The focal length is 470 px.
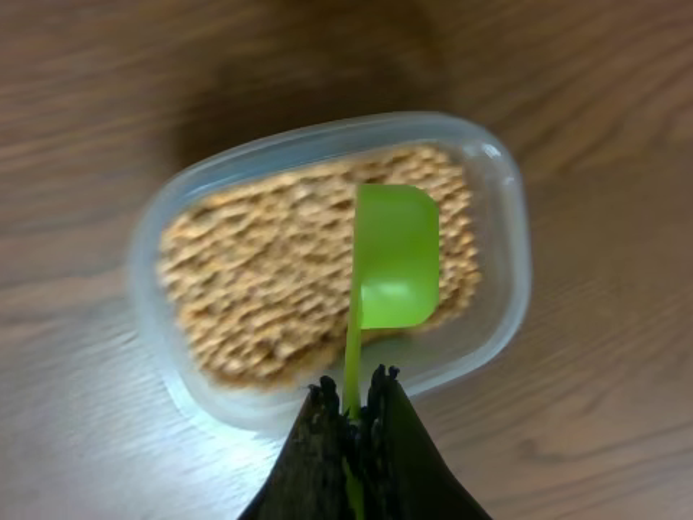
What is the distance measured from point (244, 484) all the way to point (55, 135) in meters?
0.22

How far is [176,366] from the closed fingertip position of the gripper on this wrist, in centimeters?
10.9

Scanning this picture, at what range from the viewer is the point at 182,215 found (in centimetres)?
17.2

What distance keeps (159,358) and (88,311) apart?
86 mm

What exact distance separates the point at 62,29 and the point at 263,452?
9.60 inches

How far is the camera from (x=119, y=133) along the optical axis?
0.718 ft

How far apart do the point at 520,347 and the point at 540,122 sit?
143 mm

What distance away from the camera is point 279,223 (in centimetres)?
19.1

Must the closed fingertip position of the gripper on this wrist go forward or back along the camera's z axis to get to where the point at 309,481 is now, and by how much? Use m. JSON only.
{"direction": "back", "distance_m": 0.031}

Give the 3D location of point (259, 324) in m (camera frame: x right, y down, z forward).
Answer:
(-0.037, 0.027, 0.199)

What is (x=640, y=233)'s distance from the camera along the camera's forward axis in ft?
1.01

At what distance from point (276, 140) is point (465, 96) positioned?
0.13m

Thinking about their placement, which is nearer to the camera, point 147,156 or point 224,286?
point 224,286

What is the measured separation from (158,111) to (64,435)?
0.18 metres

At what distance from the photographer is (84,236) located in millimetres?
227

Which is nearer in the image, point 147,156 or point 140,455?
point 147,156

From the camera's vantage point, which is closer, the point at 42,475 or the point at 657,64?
the point at 42,475

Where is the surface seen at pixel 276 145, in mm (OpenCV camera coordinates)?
(-26, -42, 172)

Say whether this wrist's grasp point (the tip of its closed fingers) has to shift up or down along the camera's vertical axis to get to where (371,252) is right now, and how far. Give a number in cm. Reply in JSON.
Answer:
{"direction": "up", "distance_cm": 3.6}

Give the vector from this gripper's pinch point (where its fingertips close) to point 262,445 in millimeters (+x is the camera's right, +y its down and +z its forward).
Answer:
(-50, 77, 186)

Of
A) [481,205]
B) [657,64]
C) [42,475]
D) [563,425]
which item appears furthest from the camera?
[563,425]

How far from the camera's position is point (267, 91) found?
0.23 meters

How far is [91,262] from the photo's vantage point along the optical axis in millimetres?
231

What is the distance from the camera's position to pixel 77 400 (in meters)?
0.25

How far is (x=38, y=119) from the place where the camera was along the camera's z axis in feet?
0.69

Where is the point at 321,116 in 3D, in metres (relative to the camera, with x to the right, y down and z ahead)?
(-0.013, -0.074, 0.239)

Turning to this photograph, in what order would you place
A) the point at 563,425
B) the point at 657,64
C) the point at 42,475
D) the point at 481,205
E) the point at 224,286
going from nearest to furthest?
the point at 224,286, the point at 481,205, the point at 42,475, the point at 657,64, the point at 563,425
